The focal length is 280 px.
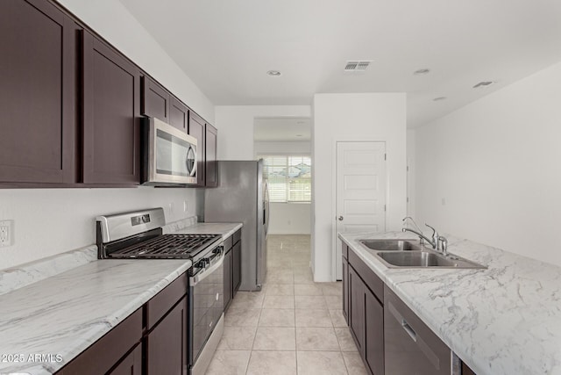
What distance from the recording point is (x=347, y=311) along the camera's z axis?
2.51 m

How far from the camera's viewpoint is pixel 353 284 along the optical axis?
89.4 inches

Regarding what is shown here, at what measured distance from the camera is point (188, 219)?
11.2 feet

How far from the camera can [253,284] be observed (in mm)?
3666

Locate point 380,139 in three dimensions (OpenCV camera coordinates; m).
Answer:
(1.46, -0.70, 4.01)

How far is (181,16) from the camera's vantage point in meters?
2.13

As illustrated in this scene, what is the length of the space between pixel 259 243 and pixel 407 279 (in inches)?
98.8

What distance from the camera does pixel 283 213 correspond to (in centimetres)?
788

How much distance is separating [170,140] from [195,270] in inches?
37.0

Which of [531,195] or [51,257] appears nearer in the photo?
[51,257]

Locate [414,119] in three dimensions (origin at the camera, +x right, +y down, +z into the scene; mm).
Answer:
(2699, -1363, 5586)

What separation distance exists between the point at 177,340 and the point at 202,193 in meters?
2.57

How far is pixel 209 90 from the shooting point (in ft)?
12.5

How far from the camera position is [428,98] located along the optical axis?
4.22 meters

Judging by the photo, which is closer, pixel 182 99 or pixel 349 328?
pixel 349 328

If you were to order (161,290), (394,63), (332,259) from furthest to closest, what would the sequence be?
1. (332,259)
2. (394,63)
3. (161,290)

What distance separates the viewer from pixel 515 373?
0.70 meters

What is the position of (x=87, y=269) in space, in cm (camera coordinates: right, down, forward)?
(-108, 45, 154)

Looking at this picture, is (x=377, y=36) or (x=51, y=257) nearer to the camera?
(x=51, y=257)

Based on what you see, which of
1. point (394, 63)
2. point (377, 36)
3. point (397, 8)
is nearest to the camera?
point (397, 8)

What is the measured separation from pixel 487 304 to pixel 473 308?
3.3 inches

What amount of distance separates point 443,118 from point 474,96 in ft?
3.98

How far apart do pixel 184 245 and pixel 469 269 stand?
1898 millimetres
